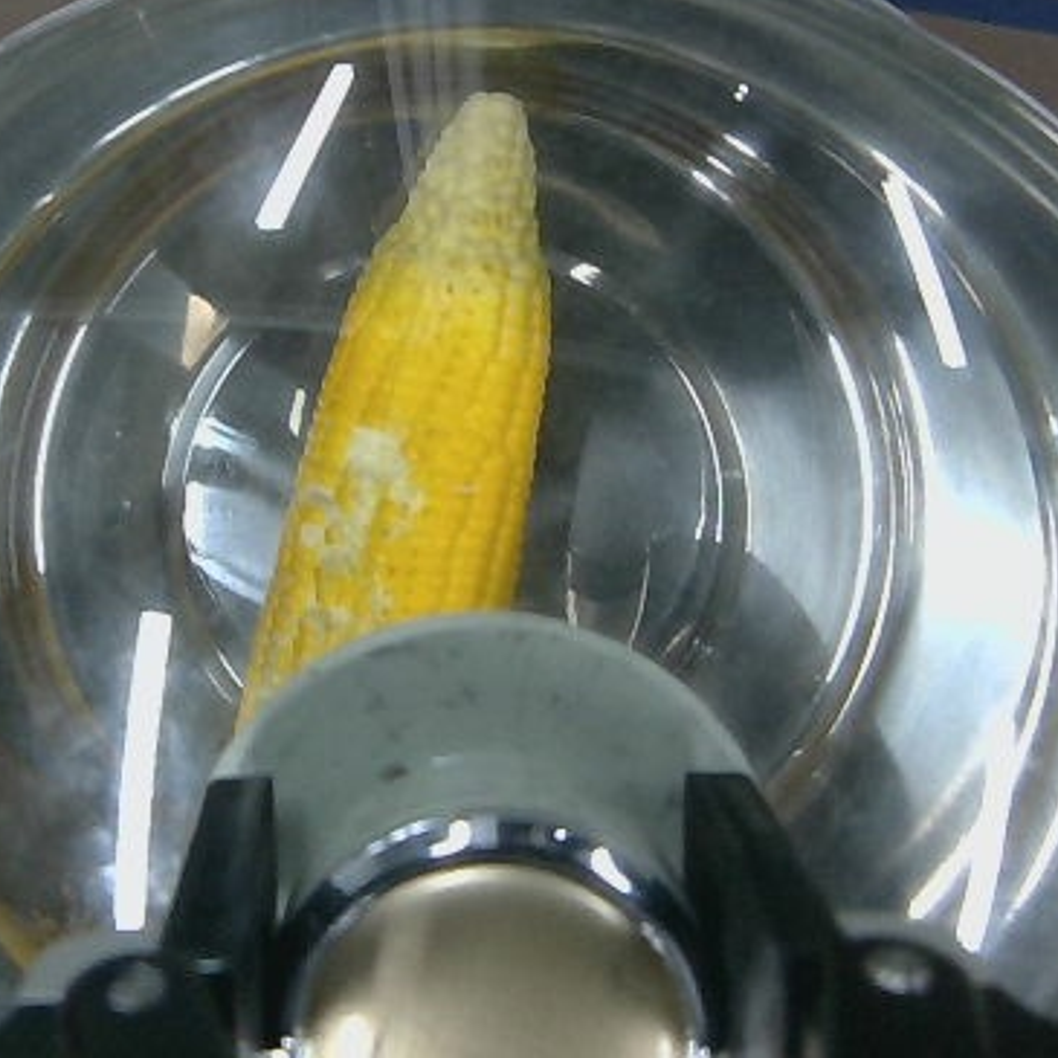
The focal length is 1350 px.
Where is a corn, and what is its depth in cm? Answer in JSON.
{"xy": [413, 485], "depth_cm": 25.6}
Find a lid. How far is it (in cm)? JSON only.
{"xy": [914, 456], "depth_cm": 26.4}
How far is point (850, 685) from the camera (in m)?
0.28
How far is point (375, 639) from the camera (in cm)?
16.0
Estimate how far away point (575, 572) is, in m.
0.32
